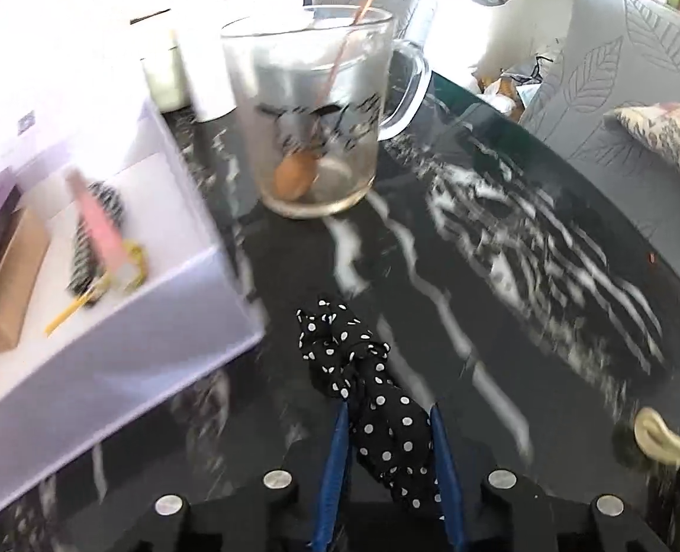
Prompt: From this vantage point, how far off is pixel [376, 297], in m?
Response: 0.171m.

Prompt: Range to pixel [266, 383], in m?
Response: 0.147m.

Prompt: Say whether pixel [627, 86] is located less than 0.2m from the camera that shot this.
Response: No.

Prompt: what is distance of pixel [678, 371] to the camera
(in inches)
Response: 5.1in.

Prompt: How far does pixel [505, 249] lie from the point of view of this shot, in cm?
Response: 18.7cm.

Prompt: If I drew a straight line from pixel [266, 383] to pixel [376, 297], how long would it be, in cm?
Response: 6.4cm.

